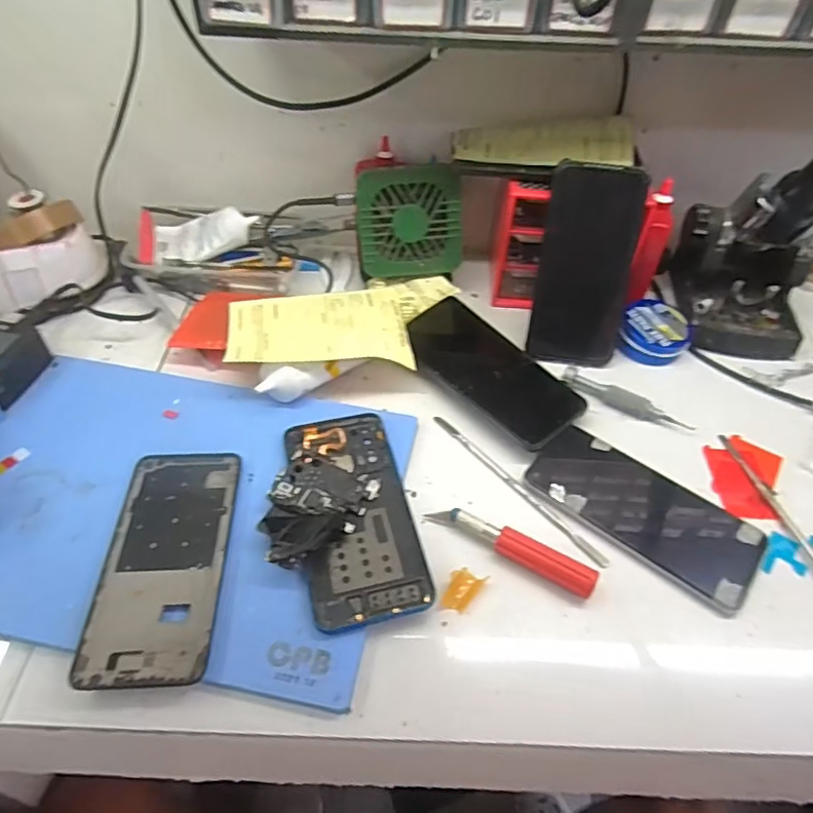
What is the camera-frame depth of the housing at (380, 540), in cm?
40.2
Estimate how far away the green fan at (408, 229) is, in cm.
55.9
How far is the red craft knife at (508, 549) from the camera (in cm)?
38.8
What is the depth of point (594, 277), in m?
0.494
